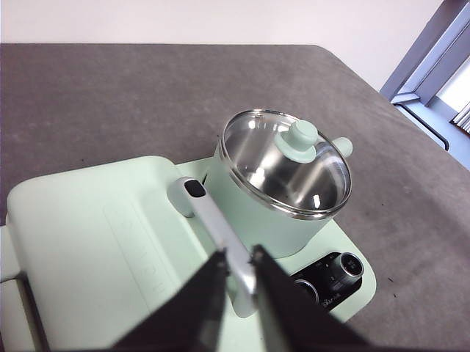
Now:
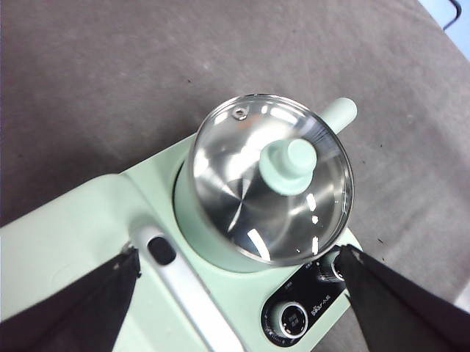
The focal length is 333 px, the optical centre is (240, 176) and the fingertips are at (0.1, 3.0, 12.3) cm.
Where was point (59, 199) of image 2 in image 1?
[117, 162]
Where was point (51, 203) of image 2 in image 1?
[109, 164]
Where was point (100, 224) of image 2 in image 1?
[145, 182]
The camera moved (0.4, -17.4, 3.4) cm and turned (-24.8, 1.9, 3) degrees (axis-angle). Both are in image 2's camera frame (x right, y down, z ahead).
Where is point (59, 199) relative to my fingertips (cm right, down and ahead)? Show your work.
In image 1: (117, 162)
Lens distortion: small
Corrected for the turn = (117, 162) rotated by (24.8, -1.9, -3) degrees = (84, 12)
Shift in y = 12 - 199 = -187 px
Pixels from centre = 12 - 176 = -164 px
Depth = (focal length · move down - pixels from centre · move ahead) / shift = (333 · (-17.4) - (-164) · 3.4) / (-187) = (-5794.2 - (-557.6)) / (-187) = -5236.6 / (-187) = 28.0 cm
Right of the camera = (x - centre x) · depth / focal length = (59 - 240) · 28.0 / 333 = -15.2 cm
Down from the camera = (y - centre y) · depth / focal length = (199 - 176) · 28.0 / 333 = 1.9 cm
From the fingertips = (right, down, depth) - fingertips = (-15.2, 1.9, 28.0) - (0.1, 3.0, 12.3) = (-15.3, -1.1, 15.7) cm
Between the fingers? no
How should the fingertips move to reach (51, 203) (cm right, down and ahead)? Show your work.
In image 1: (109, 164)
Lens distortion: small
Corrected for the turn = (109, 164) rotated by (24.8, -1.9, -3) degrees = (75, 15)
Shift in y = 15 - 203 = -188 px
Pixels from centre = 15 - 176 = -161 px
Depth = (focal length · move down - pixels from centre · move ahead) / shift = (333 · (-17.4) - (-161) · 3.4) / (-188) = (-5794.2 - (-547.4)) / (-188) = -5246.8 / (-188) = 27.9 cm
Right of the camera = (x - centre x) · depth / focal length = (51 - 240) · 27.9 / 333 = -15.8 cm
Down from the camera = (y - centre y) · depth / focal length = (203 - 176) · 27.9 / 333 = 2.3 cm
From the fingertips = (right, down, depth) - fingertips = (-15.8, 2.3, 27.9) - (0.1, 3.0, 12.3) = (-15.9, -0.7, 15.6) cm
Between the fingers? no
